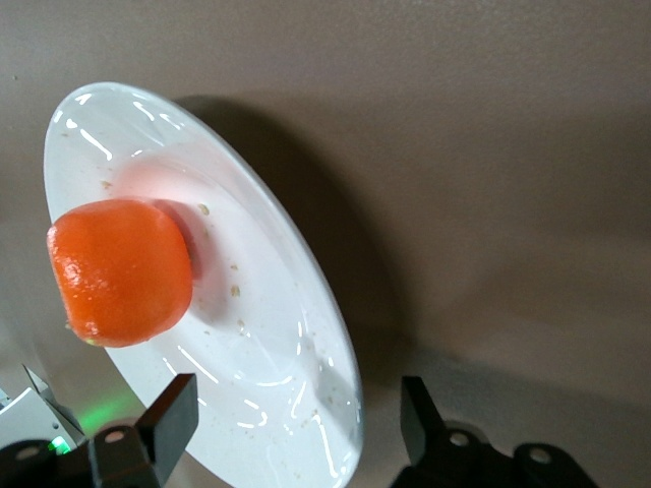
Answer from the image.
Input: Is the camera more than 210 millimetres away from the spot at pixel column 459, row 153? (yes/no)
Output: no
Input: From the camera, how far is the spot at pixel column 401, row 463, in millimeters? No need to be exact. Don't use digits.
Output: one hundred eighty-two millimetres
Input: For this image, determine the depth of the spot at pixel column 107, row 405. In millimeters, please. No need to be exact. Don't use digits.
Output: four hundred forty-eight millimetres
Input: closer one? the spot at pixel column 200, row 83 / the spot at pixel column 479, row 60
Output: the spot at pixel column 479, row 60
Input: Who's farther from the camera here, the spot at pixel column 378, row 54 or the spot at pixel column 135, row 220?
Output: the spot at pixel column 135, row 220
